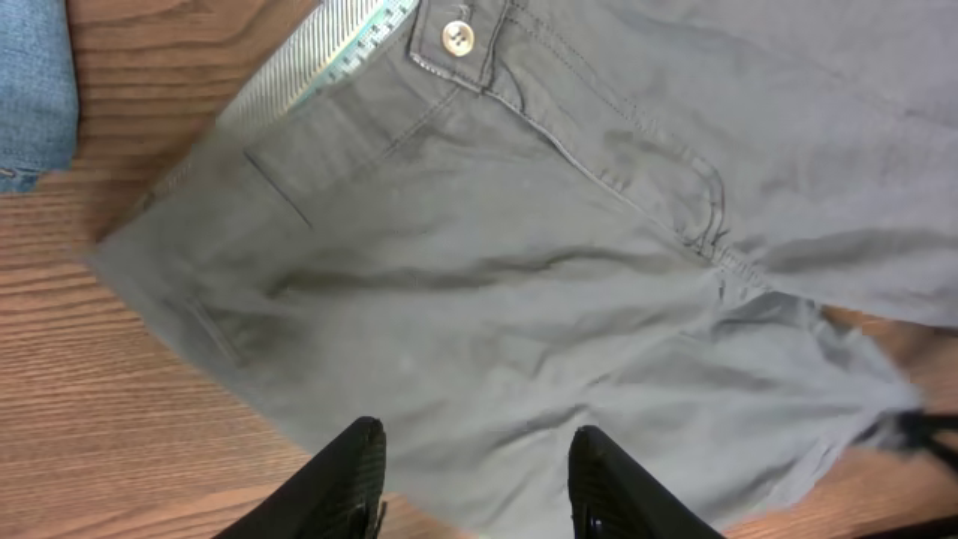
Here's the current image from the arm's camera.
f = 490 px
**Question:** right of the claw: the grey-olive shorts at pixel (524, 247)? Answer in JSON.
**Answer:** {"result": true}

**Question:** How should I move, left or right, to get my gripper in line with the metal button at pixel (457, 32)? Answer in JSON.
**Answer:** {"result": "left"}

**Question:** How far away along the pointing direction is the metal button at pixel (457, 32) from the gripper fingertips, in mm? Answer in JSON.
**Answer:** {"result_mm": 190}

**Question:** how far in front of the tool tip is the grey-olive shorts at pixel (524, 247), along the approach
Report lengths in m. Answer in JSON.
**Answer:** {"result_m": 0.193}

